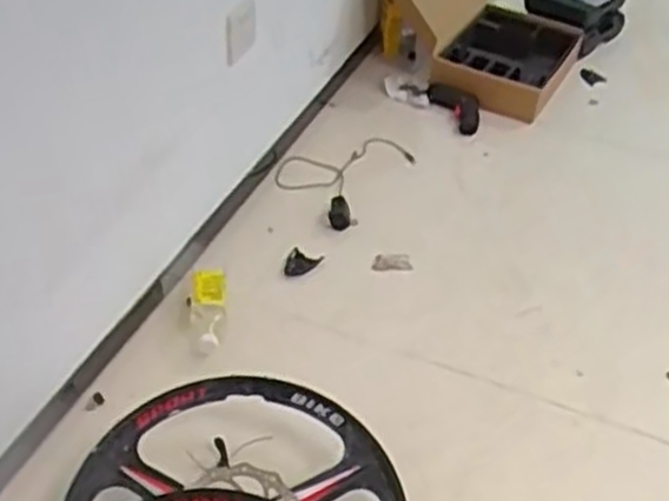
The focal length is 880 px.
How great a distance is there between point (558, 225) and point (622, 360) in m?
0.329

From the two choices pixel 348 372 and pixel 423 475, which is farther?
pixel 348 372

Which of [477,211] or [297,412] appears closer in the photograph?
[297,412]

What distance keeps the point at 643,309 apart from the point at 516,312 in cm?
21.9

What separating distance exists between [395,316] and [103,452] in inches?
21.95

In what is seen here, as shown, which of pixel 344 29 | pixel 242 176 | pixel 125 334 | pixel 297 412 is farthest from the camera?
pixel 344 29

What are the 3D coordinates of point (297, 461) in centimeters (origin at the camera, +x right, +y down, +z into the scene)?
(-5.2, 29.4, 121.4)

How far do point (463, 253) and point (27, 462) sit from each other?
843 millimetres

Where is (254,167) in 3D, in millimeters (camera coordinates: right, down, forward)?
(-150, -157, 1681)

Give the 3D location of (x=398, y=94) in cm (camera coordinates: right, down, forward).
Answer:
(14.5, -35.1, 199.5)

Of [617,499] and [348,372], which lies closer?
[617,499]

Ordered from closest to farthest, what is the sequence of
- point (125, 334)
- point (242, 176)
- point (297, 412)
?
point (297, 412) → point (125, 334) → point (242, 176)

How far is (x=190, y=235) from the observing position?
1.489 meters

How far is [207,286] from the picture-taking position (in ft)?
4.609

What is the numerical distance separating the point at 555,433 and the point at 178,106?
2.452ft

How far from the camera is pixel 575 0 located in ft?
7.512

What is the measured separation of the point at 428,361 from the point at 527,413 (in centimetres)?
18.4

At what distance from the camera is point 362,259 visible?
5.189ft

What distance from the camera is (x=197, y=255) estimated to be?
1.530 metres

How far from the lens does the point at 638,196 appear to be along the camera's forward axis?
169.7 centimetres

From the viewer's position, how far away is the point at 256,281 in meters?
1.512

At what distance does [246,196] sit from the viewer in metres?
1.691

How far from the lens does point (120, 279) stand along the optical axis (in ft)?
4.166
